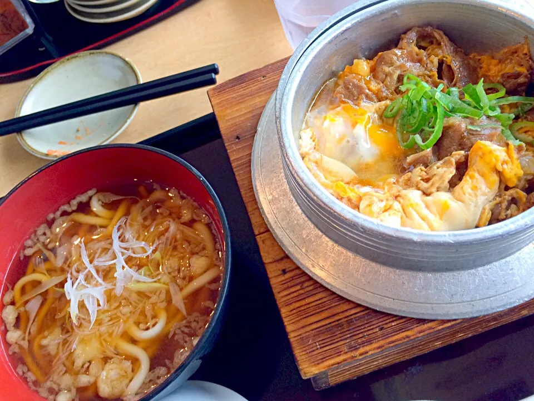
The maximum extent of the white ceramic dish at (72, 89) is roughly 0.105 metres.
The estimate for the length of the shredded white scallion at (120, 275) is 0.055 metres.
